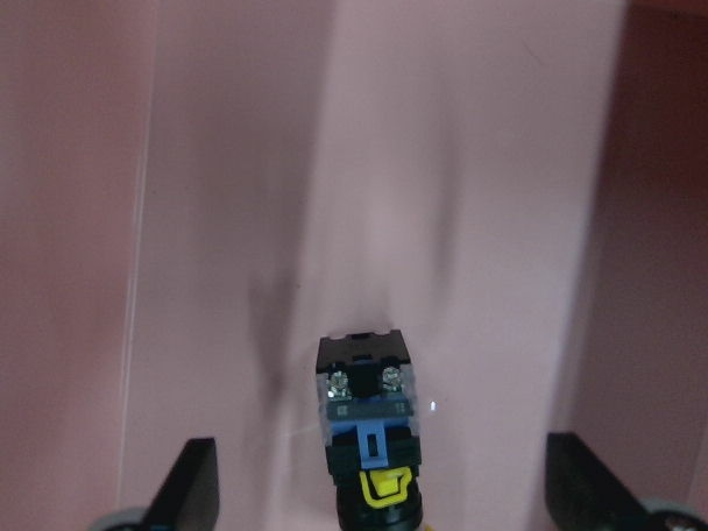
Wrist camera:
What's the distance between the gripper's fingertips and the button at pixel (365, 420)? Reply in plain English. Measured from the fingertips, the button at pixel (365, 420) is 0.9 cm away.
